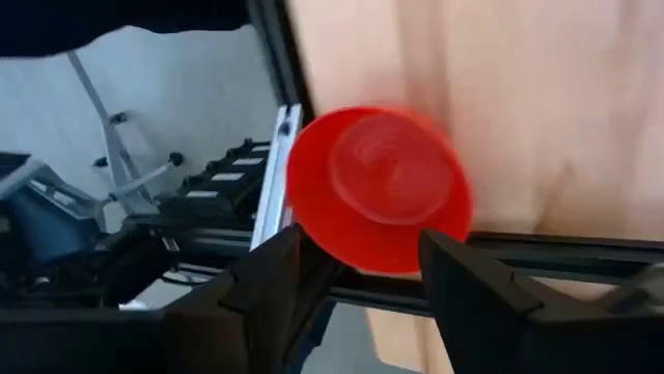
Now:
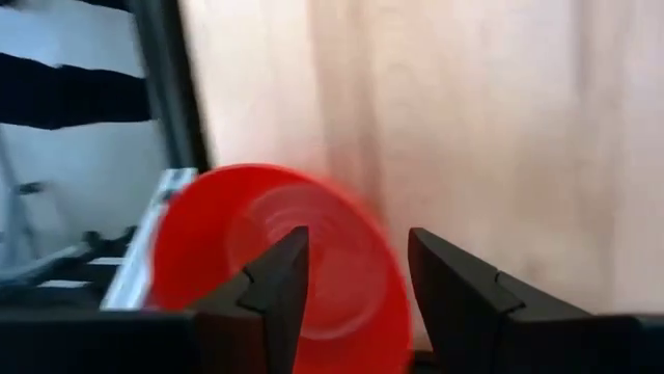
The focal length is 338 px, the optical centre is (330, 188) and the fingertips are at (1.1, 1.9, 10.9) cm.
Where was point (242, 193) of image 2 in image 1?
[339, 128]
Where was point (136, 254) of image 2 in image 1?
[272, 174]
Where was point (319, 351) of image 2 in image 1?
[396, 233]
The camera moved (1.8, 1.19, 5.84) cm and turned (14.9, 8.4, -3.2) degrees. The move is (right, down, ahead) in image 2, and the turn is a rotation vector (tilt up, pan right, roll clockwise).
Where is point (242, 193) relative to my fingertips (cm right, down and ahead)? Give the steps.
In image 1: (339, 128)
Lens distortion: small
Corrected for the turn = (339, 128) rotated by (-14.9, -8.4, 3.2) degrees = (290, 216)
Shift in x = 290 - 242 = 48 px
Pixels from centre = 290 - 330 = -40 px
Depth = (focal length * move right - pixels from centre * move ahead) / shift = (338 * 1.8 - (-40) * 5.84) / 48 = (608.4 - (-233.6)) / 48 = 842 / 48 = 17.5 cm
Right of the camera = (x - centre x) * depth / focal length = (242 - 330) * 17.5 / 338 = -4.6 cm
Down from the camera = (y - centre y) * depth / focal length = (193 - 188) * 17.5 / 338 = 0.3 cm
Offset = (right, down, depth) - fingertips = (-4.6, 0.3, 17.5) - (1.1, 1.9, 10.9) = (-5.7, -1.6, 6.6) cm
Would the fingertips close on that exact spot? no
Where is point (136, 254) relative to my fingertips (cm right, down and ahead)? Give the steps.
In image 1: (272, 174)
Lens distortion: small
Corrected for the turn = (272, 174) rotated by (-14.9, -8.4, 3.2) degrees = (215, 259)
Shift in x = 215 - 136 = 79 px
Pixels from centre = 215 - 330 = -115 px
Depth = (focal length * move right - pixels from centre * move ahead) / shift = (338 * 1.8 - (-115) * 5.84) / 79 = (608.4 - (-671.6)) / 79 = 1280 / 79 = 16.2 cm
Right of the camera = (x - centre x) * depth / focal length = (136 - 330) * 16.2 / 338 = -9.3 cm
Down from the camera = (y - centre y) * depth / focal length = (254 - 188) * 16.2 / 338 = 3.2 cm
Offset = (right, down, depth) - fingertips = (-9.3, 3.2, 16.2) - (1.1, 1.9, 10.9) = (-10.4, 1.3, 5.3) cm
Would the fingertips close on that exact spot? no
